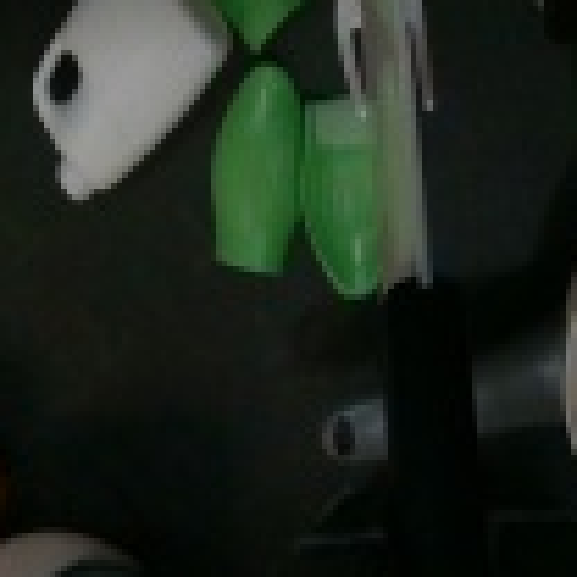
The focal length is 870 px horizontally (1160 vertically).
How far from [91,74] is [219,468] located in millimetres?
127

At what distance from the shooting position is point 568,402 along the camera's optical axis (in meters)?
0.310

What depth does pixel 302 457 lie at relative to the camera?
0.348m

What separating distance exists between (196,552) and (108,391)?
0.063 metres

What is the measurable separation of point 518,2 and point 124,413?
0.607ft

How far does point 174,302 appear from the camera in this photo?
33.2 centimetres

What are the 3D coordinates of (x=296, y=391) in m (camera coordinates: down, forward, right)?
(0.030, 0.340, 0.004)

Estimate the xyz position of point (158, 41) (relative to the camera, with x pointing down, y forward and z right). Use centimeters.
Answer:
(-5.6, 27.8, -3.9)

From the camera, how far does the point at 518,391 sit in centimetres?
30.9

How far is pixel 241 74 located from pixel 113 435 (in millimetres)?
118

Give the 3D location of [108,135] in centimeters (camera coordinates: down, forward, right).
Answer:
(-3.6, 29.2, -5.7)

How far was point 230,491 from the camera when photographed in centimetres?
35.3

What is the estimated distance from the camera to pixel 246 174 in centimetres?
30.8

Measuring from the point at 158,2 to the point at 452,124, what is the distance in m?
0.104

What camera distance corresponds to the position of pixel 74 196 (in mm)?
307

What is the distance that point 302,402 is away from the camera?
34.1 centimetres

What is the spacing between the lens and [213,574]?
1.197 feet
